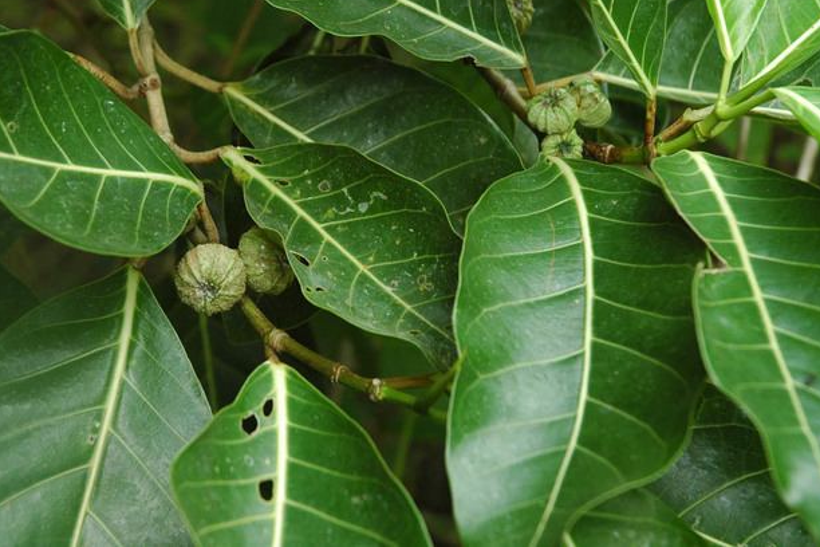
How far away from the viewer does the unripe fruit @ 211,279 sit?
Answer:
0.437 m
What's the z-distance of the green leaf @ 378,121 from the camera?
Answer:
0.480 m
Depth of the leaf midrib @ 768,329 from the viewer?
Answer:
0.377 m
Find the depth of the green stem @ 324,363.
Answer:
0.430 m
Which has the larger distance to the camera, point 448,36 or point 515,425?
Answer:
point 448,36
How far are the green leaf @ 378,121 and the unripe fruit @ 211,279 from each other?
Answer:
0.082 m
